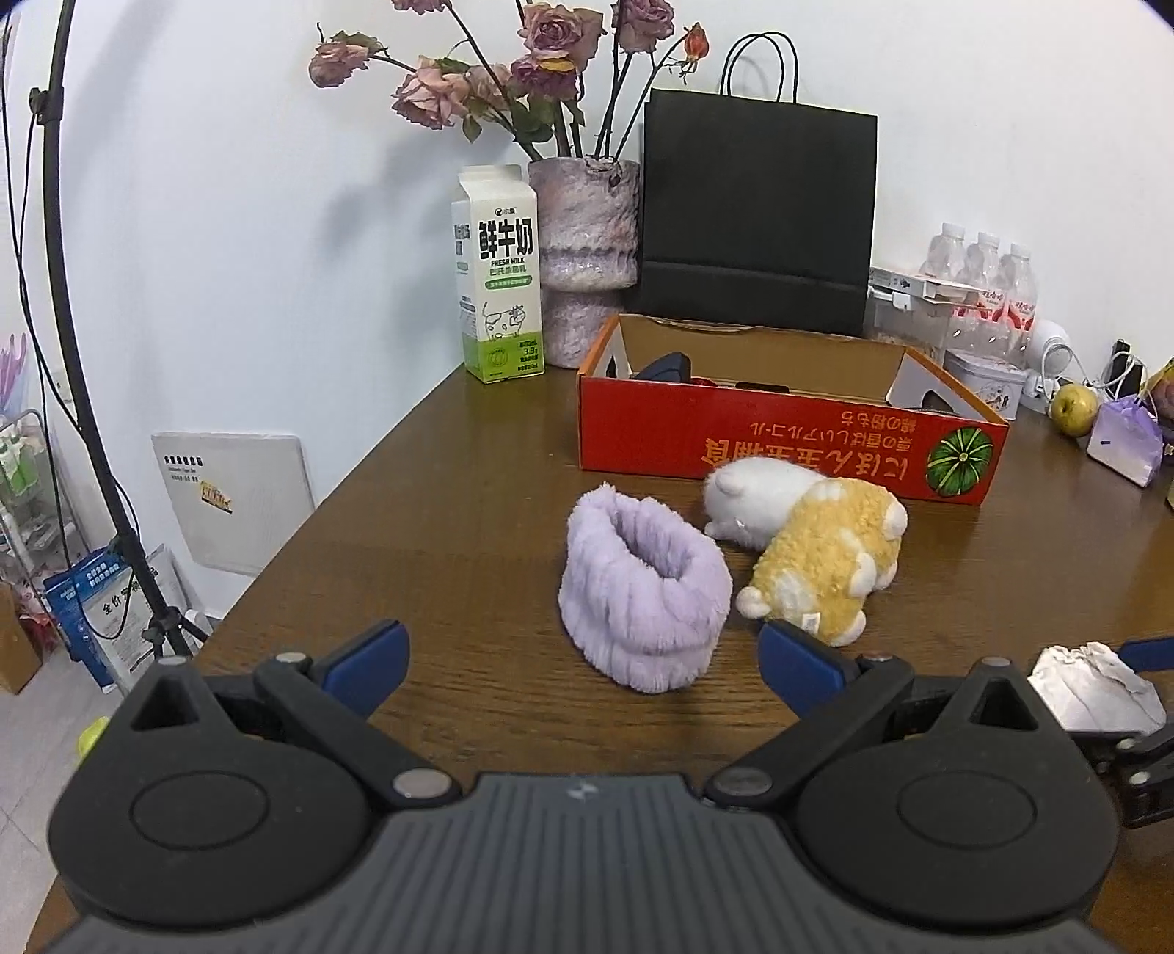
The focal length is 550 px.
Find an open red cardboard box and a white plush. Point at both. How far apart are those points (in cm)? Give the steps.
Open red cardboard box: at (778, 433), depth ≈ 35.2 cm
White plush: at (760, 499), depth ≈ 28.1 cm
Gap across the image ≈ 5.7 cm
Depth gap = 35.2 - 28.1 = 7.1 cm
Distance = √(gap across the image² + depth gap²) = √(5.7² + 7.1²) = 9.1 cm
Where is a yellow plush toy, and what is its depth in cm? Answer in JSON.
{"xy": [828, 565], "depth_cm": 21.7}
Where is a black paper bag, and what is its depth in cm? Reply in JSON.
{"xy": [755, 213], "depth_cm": 50.8}
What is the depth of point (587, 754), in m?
0.193
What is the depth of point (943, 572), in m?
0.284
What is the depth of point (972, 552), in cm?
29.9
